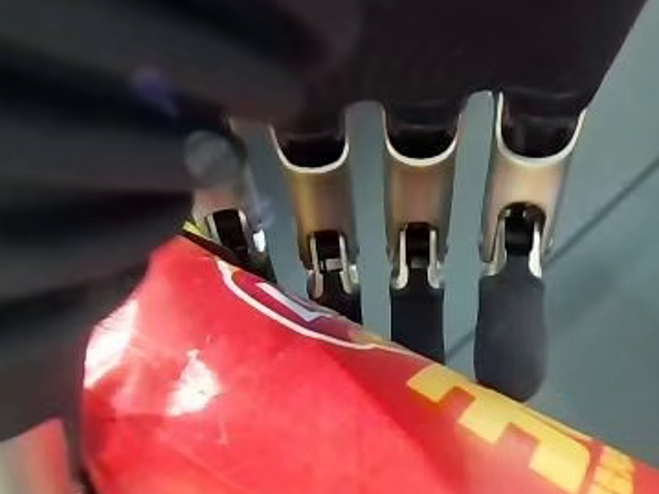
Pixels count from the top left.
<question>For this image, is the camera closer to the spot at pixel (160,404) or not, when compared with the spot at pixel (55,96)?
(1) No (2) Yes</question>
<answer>(1) No</answer>
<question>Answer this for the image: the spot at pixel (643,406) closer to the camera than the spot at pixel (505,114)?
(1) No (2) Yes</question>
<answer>(1) No</answer>
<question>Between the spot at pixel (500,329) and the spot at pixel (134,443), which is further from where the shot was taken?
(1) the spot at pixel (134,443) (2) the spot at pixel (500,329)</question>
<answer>(2) the spot at pixel (500,329)</answer>
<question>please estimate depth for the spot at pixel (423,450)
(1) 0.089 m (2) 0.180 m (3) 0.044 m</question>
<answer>(1) 0.089 m</answer>
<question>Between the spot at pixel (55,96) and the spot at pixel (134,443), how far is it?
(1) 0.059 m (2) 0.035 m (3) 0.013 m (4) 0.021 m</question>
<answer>(1) 0.059 m</answer>
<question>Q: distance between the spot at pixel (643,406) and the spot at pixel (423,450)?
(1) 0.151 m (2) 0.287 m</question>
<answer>(2) 0.287 m</answer>
